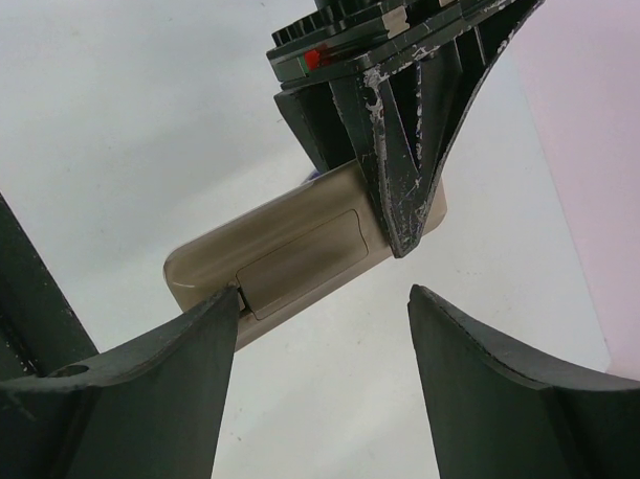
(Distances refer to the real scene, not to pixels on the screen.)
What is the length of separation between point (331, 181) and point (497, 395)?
109mm

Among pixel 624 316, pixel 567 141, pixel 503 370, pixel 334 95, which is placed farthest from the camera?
pixel 624 316

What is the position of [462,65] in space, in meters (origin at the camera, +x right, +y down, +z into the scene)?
(0.058, -0.070, 0.165)

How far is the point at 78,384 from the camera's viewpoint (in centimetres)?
6.2

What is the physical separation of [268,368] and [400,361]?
16.7cm

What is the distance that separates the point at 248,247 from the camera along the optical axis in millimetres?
146

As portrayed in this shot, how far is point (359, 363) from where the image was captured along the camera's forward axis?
17.19 inches

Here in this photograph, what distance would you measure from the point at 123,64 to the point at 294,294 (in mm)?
282

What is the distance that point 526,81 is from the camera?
2.109 feet

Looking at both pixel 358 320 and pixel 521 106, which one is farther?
pixel 521 106

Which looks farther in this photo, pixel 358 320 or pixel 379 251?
pixel 358 320

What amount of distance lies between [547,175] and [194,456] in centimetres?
71.7

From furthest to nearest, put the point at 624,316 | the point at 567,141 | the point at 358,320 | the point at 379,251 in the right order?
the point at 624,316 → the point at 567,141 → the point at 358,320 → the point at 379,251

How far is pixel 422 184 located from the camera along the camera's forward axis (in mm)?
172

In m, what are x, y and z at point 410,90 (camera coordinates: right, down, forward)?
(0.034, -0.055, 0.152)

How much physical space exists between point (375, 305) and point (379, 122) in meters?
0.34

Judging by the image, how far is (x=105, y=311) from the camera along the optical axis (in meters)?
0.31

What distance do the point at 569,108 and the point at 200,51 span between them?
0.55m

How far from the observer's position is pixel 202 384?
10.5 cm

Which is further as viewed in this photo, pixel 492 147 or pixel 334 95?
pixel 492 147

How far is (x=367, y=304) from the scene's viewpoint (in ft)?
1.47

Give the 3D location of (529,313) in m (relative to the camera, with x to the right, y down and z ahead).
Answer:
(0.319, 0.112, 0.613)

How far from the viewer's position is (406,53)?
13.6cm
